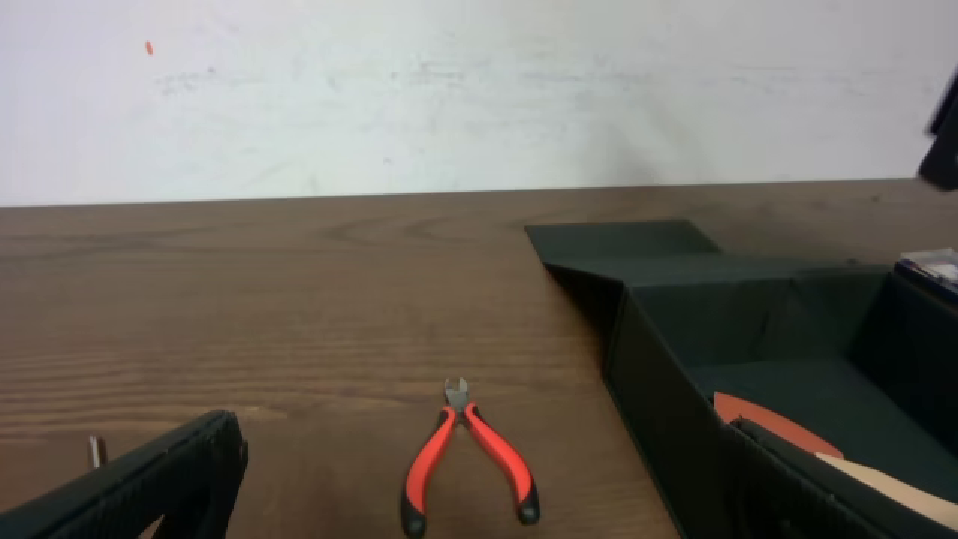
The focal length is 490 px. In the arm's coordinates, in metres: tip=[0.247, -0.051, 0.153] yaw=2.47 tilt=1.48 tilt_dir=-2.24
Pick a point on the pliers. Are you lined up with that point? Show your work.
Pliers: at (460, 412)
Spot straight below the gripper: below the image
Gap right in the image: about -0.007 m
Gap up in the image: about 0.157 m
Image right, in the arm's axes = (cos(yaw), sin(yaw)) = (cos(2.47), sin(2.47)) = (-0.783, 0.622)
Image up, in the arm's axes = (-sin(yaw), cos(yaw)) = (-0.622, -0.783)
Move = gap right * image right + gap up * image up = -0.007 * (-0.783, 0.622) + 0.157 * (-0.622, -0.783) = (-0.092, -0.127) m
Target = tip + move = (0.247, -0.051) + (-0.092, -0.127) = (0.155, -0.178) m
Distance to move = sqrt((-0.092)^2 + (-0.127)^2) = 0.157 m
Lined up (within 0.02 m)? 0.157 >= 0.02, so no
